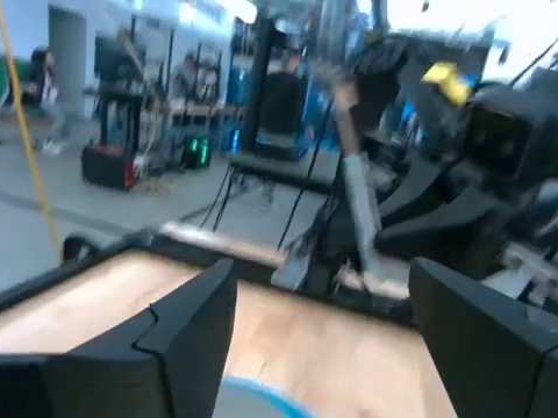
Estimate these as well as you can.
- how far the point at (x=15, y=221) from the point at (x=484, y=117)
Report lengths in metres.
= 3.28
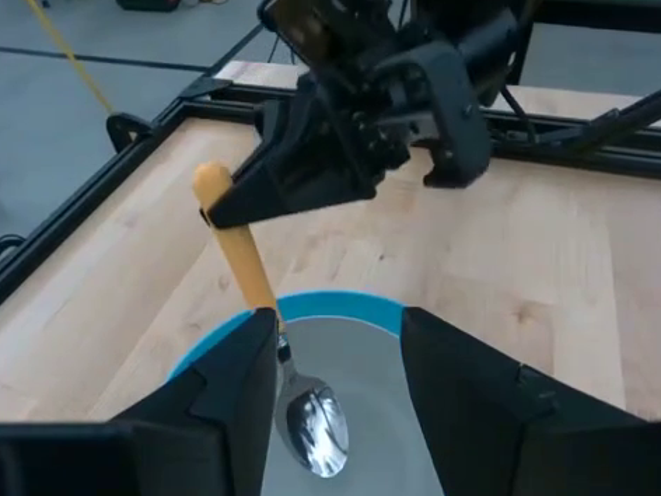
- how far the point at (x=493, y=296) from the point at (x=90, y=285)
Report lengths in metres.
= 0.38
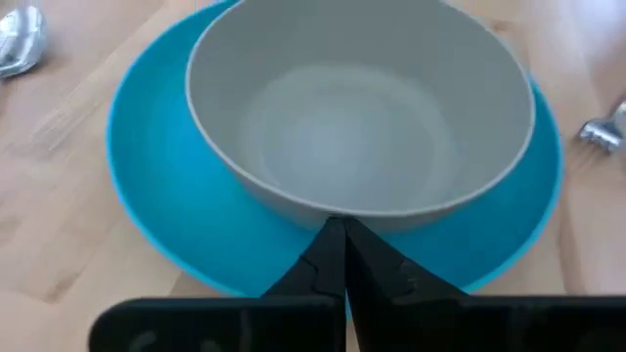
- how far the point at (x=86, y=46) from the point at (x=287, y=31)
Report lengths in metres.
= 0.18
